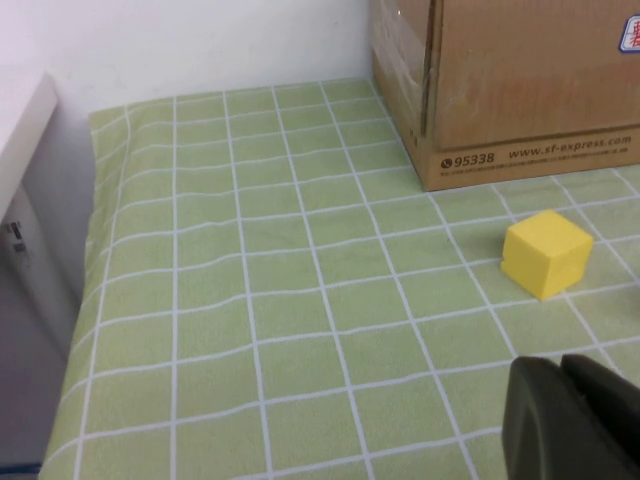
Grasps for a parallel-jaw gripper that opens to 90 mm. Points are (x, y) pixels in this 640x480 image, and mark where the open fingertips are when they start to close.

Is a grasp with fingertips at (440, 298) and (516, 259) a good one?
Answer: No

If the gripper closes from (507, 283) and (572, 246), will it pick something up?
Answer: Yes

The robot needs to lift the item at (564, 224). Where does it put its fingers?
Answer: [[502, 238], [569, 302]]

